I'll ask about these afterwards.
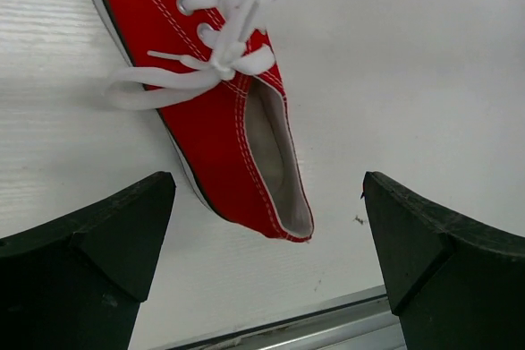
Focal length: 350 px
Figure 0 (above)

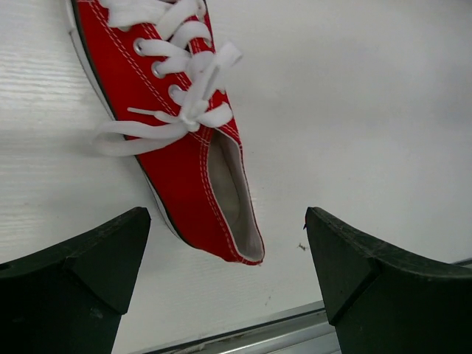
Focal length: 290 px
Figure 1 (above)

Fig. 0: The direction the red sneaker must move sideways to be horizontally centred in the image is right.
